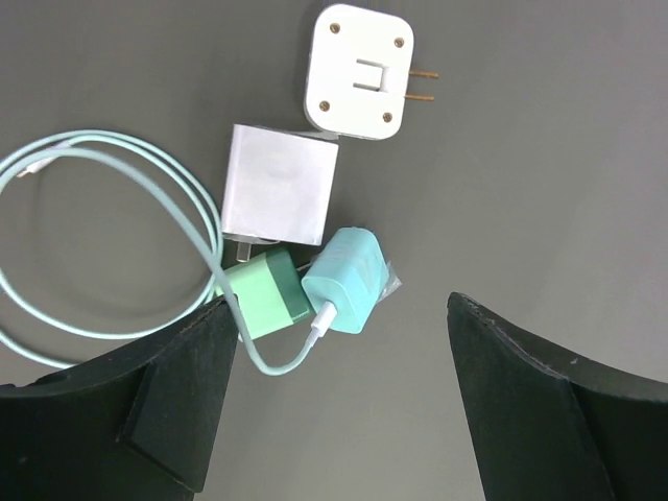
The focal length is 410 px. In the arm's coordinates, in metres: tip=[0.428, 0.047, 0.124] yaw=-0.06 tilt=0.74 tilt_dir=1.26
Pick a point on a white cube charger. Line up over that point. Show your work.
White cube charger: at (280, 185)
Where the gripper would land: (316, 270)
Error right in the image ≈ -0.017 m
Error up in the image ≈ 0.043 m
Image right, in the arm's axes = (cos(yaw), sin(yaw)) = (cos(-0.06), sin(-0.06)) = (0.998, -0.060)
Image up, in the arm's axes = (-sin(yaw), cos(yaw)) = (0.060, 0.998)
Move = error right * image right + error up * image up = -0.017 * (0.998, -0.060) + 0.043 * (0.060, 0.998) = (-0.014, 0.044) m
New position = tip + move = (0.428, 0.047) + (-0.014, 0.044) = (0.414, 0.091) m
Length of the move = sqrt((-0.014)^2 + 0.044^2) = 0.046 m
Lined up before the move (within 0.02 m)? 0.046 >= 0.02, so no
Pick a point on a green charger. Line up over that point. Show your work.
Green charger: at (268, 295)
Where the gripper would land: (316, 270)
Error right in the image ≈ -0.024 m
Error up in the image ≈ -0.016 m
Image right, in the arm's axes = (cos(yaw), sin(yaw)) = (cos(-0.06), sin(-0.06)) = (0.998, -0.060)
Image up, in the arm's axes = (-sin(yaw), cos(yaw)) = (0.060, 0.998)
Move = error right * image right + error up * image up = -0.024 * (0.998, -0.060) + (-0.016) * (0.060, 0.998) = (-0.025, -0.015) m
New position = tip + move = (0.428, 0.047) + (-0.025, -0.015) = (0.403, 0.032) m
Length of the move = sqrt((-0.025)^2 + (-0.015)^2) = 0.029 m
Lined up before the move (within 0.02 m)? 0.029 >= 0.02, so no
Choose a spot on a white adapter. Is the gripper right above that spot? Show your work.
White adapter: at (359, 71)
Where the gripper would land: (316, 270)
Error right in the image ≈ 0.028 m
Error up in the image ≈ 0.104 m
Image right, in the arm's axes = (cos(yaw), sin(yaw)) = (cos(-0.06), sin(-0.06)) = (0.998, -0.060)
Image up, in the arm's axes = (-sin(yaw), cos(yaw)) = (0.060, 0.998)
Move = error right * image right + error up * image up = 0.028 * (0.998, -0.060) + 0.104 * (0.060, 0.998) = (0.034, 0.102) m
New position = tip + move = (0.428, 0.047) + (0.034, 0.102) = (0.462, 0.149) m
Length of the move = sqrt(0.034^2 + 0.102^2) = 0.108 m
Lined up (within 0.02 m)? 0.108 >= 0.02, so no
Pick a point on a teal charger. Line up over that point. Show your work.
Teal charger: at (348, 279)
Where the gripper would land: (316, 270)
Error right in the image ≈ 0.016 m
Error up in the image ≈ -0.005 m
Image right, in the arm's axes = (cos(yaw), sin(yaw)) = (cos(-0.06), sin(-0.06)) = (0.998, -0.060)
Image up, in the arm's axes = (-sin(yaw), cos(yaw)) = (0.060, 0.998)
Move = error right * image right + error up * image up = 0.016 * (0.998, -0.060) + (-0.005) * (0.060, 0.998) = (0.016, -0.006) m
New position = tip + move = (0.428, 0.047) + (0.016, -0.006) = (0.444, 0.041) m
Length of the move = sqrt(0.016^2 + (-0.006)^2) = 0.017 m
Lined up before the move (within 0.02 m)? 0.017 < 0.02, so yes
